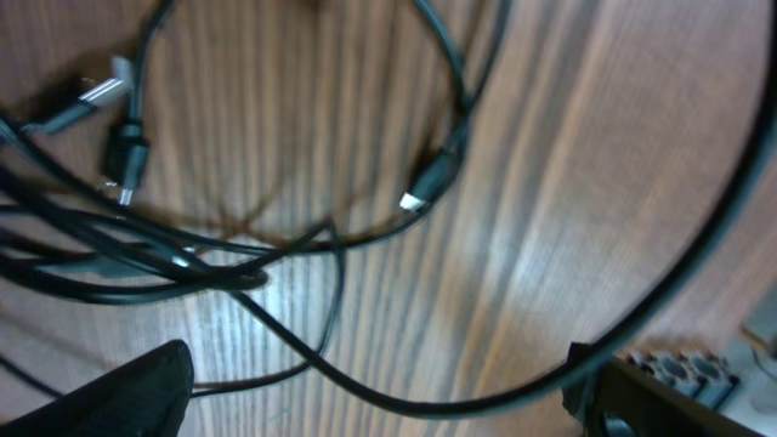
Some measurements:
Should you shift left or right to be lined up with the small plug near <125, 158>? Format: JSON
Answer:
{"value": "left"}
wrist cam says up or down from the tool axis for the small plug near <125, 158>? Format: JSON
Answer:
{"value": "up"}
Estimate the distance between the camera and the small plug near <125, 158>. (Unit: millimeters) Format: JSON
Answer:
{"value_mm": 131}
